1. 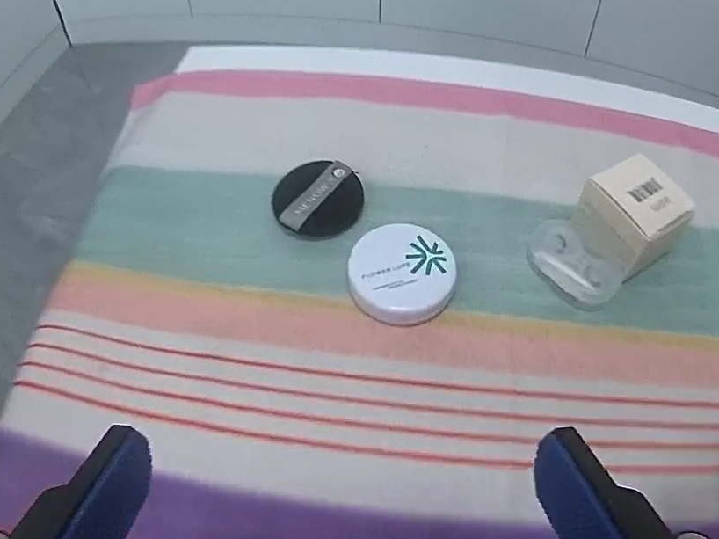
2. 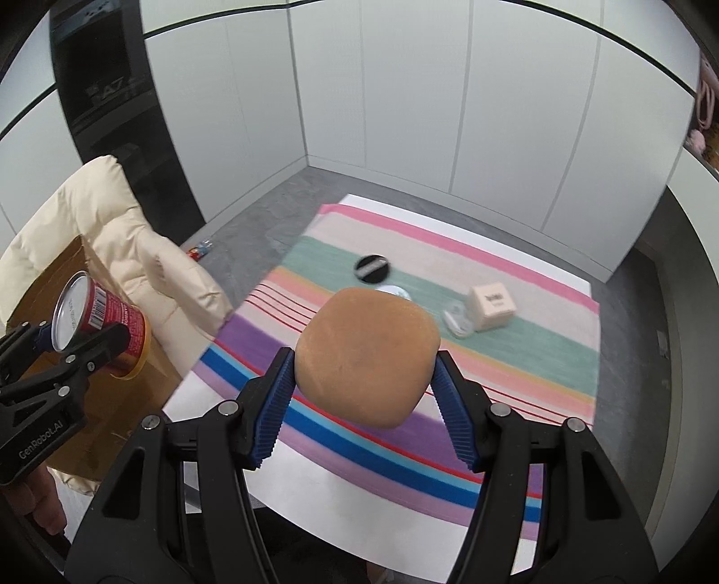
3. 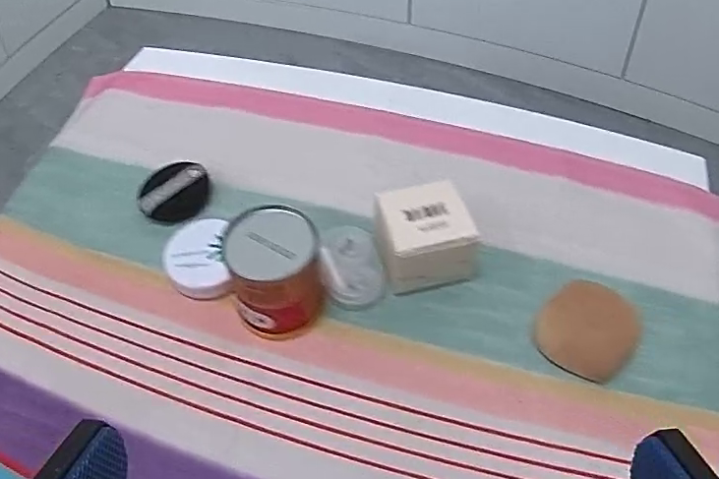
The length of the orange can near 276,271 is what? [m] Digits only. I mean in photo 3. 0.076
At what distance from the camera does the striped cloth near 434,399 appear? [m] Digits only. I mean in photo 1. 0.255
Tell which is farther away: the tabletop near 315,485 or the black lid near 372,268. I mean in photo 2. black lid
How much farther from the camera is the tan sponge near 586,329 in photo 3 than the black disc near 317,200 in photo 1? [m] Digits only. 0.047
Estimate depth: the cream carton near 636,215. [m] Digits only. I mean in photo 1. 0.258
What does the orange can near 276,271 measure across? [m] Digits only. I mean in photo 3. 0.050
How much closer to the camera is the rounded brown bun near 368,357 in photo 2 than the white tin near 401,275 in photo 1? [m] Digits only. 0.170
